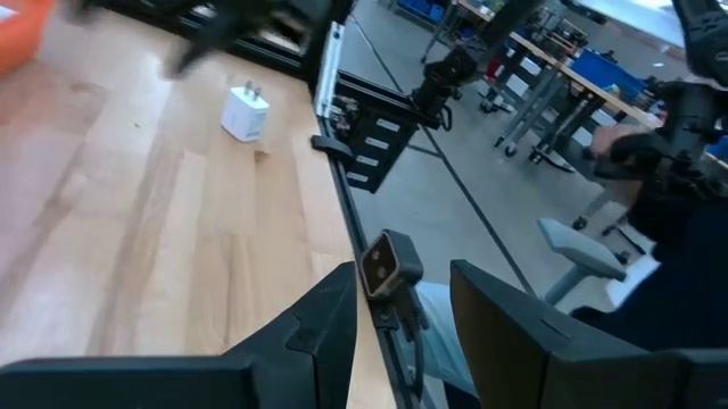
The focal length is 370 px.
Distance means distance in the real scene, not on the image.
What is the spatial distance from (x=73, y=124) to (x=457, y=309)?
0.362 meters

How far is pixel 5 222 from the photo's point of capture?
225mm

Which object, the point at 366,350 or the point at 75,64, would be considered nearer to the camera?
the point at 366,350

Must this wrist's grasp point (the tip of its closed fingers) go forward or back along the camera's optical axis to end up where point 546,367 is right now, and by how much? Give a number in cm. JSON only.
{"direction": "back", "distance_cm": 5.1}

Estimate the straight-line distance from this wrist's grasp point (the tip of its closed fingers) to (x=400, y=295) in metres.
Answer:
0.198

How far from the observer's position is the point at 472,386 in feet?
2.304

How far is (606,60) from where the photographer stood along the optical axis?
10.978 ft

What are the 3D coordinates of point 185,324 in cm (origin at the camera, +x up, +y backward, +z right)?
(-7.3, -23.1, -11.4)

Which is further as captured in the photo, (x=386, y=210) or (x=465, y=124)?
(x=465, y=124)

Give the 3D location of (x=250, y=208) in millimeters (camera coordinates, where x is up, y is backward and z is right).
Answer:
(0, -336, -106)

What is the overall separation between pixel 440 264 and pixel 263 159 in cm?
173.5

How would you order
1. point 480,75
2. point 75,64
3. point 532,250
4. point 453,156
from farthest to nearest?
point 453,156 → point 532,250 → point 480,75 → point 75,64

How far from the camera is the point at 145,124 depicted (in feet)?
1.162

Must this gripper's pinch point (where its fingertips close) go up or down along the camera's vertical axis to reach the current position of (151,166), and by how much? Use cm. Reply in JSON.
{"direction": "up", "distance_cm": 5.6}

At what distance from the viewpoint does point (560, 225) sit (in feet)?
2.775

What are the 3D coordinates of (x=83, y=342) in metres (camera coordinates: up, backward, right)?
(-0.073, -0.198, -0.154)

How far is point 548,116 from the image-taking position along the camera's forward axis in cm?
397.1

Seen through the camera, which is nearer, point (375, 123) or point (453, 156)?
point (375, 123)

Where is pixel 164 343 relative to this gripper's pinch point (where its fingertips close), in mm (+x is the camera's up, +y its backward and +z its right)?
(-61, -107, -130)

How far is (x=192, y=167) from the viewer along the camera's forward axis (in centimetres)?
34.0

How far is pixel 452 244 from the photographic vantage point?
7.279ft

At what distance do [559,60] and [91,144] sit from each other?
4.228 m

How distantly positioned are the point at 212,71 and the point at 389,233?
366 mm

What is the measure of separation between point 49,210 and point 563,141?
14.484 feet

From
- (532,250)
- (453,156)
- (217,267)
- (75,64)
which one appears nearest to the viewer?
(217,267)

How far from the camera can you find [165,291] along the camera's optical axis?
0.790 feet

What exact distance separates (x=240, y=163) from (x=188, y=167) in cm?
5.4
